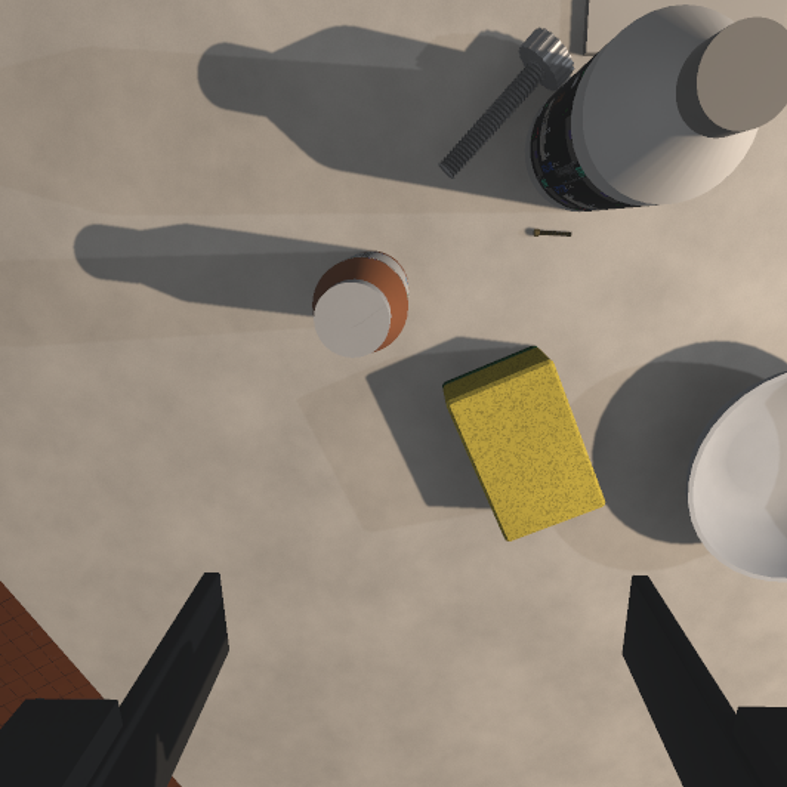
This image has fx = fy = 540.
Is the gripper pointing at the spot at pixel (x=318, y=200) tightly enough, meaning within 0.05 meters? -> No
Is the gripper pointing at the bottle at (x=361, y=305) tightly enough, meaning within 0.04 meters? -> No
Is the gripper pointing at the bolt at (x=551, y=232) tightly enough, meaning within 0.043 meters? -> No
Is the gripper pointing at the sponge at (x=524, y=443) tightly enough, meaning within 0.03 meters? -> No
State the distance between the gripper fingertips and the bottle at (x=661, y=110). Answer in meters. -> About 0.173 meters
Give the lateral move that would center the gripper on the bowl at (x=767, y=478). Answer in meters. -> Right: 0.230 meters
